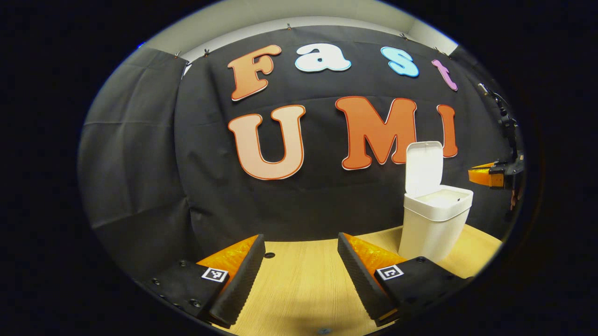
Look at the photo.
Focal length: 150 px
farther from camera: the point at (309, 104) or the point at (272, 187)? The farther one is the point at (272, 187).
Let me know the depth of the point at (258, 174). It's roughly 0.625 m from the lens.
So how far away from us is the point at (361, 171) in this picture? It's about 0.553 m away.
Which one is closer up, the point at (396, 187) or the point at (277, 238)? That's the point at (396, 187).
how far away is the point at (272, 186) from the point at (396, 187) approx 0.541 m
What's the distance from my viewpoint to the point at (272, 186)? 0.628 m, roughly.
